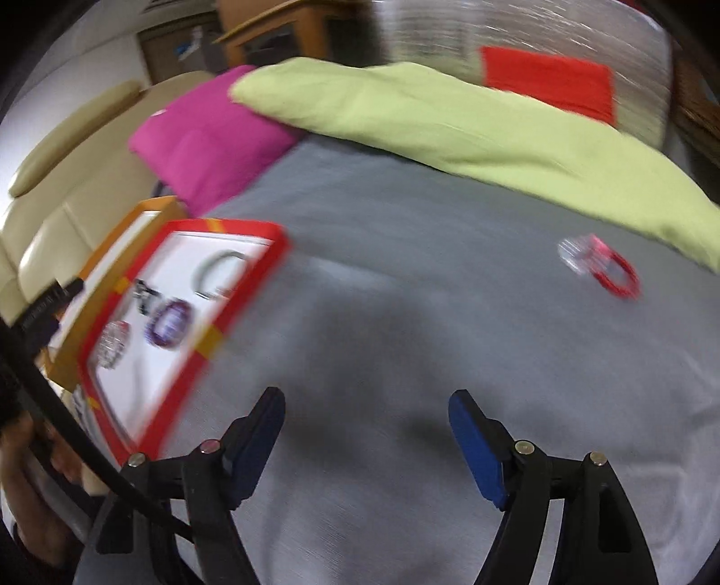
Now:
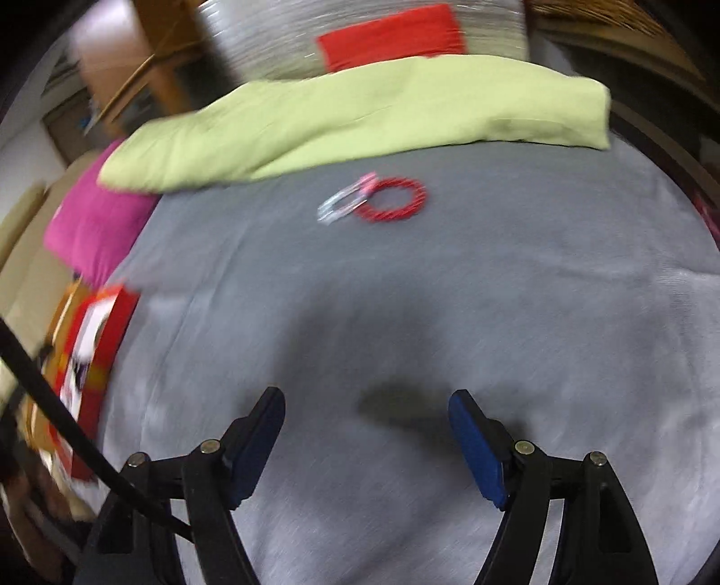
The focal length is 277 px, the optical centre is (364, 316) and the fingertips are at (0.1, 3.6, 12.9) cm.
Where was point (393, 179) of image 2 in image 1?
[616, 255]
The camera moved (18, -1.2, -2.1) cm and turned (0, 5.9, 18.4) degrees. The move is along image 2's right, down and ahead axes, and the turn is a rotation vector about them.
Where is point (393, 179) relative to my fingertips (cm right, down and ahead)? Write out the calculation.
Match in image 1: (616, 255)
Lens distortion: too large to triangulate
Depth ≈ 23.8 cm
Right of the camera ≈ 2.7 cm
Down from the camera ≈ -13.0 cm
From the fingertips = (right, down, depth) - fingertips = (2.7, -13.0, 23.8) - (0.1, 3.6, 12.9) = (2.6, -16.6, 10.9) cm
Between the fingers? no
